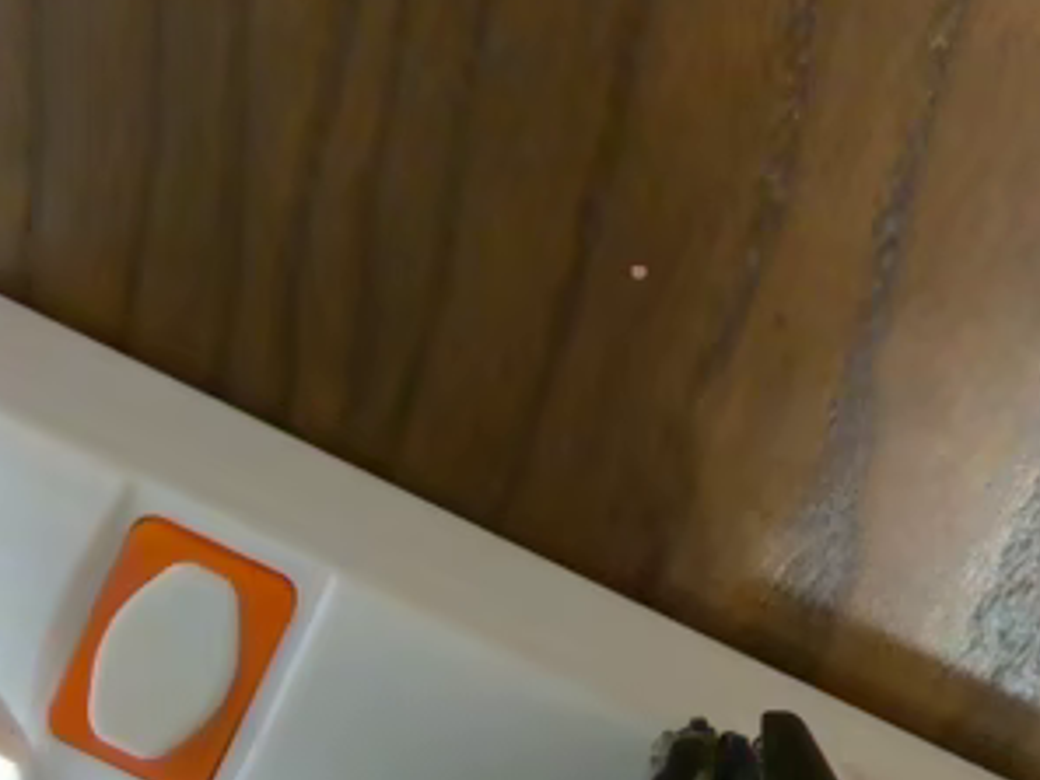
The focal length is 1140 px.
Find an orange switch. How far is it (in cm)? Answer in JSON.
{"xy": [194, 606], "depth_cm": 9.6}
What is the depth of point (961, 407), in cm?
10.1
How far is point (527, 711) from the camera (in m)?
0.097
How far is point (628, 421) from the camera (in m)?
0.106
